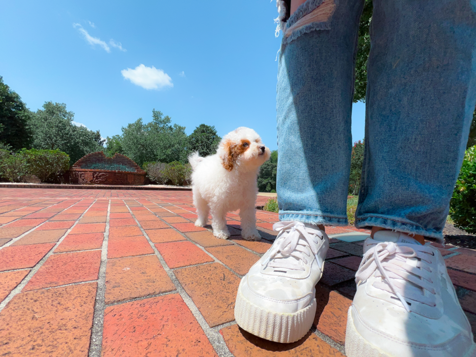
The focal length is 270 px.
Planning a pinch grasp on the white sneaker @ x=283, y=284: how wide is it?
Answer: 3.6 inches
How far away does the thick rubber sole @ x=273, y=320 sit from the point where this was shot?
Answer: 12.4 inches
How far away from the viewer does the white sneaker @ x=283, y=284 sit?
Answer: 14.0 inches
